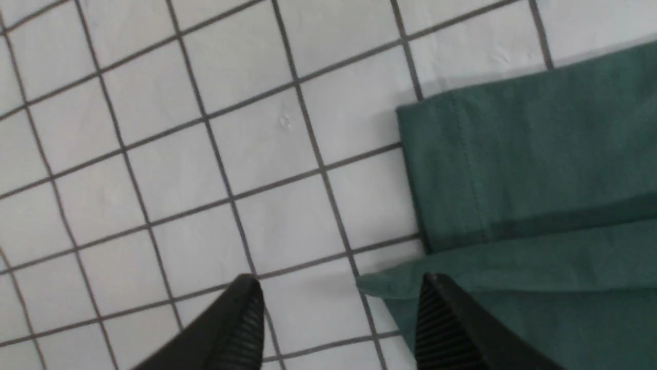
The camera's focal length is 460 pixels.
> Give me the range from the camera to the spot at pixel (337,85). Report lengths in centimetres. A rough figure will do.
20
> the spot at pixel (463,311) further than 6 cm from cam
Write 1 for yes and 0 for no.
1
> The spot at pixel (119,82) and the spot at pixel (344,45): which of them is farther from the lens?
spot at pixel (119,82)
